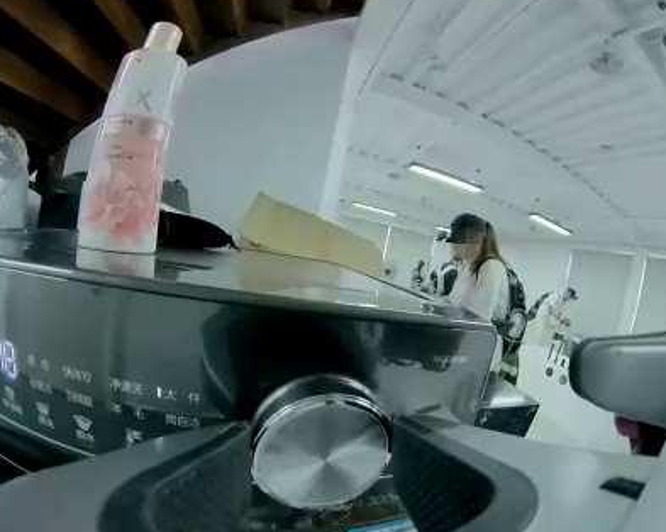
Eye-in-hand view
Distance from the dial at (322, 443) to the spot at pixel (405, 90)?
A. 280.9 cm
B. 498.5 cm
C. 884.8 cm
A.
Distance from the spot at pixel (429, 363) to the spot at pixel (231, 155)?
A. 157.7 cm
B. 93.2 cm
A.
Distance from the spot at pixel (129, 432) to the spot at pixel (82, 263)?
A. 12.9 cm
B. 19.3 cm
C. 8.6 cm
C.
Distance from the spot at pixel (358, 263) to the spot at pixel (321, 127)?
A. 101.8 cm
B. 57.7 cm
A.
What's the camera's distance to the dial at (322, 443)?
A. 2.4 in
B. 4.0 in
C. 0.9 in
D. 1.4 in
B.
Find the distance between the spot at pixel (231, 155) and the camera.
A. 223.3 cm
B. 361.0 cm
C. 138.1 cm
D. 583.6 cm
C.
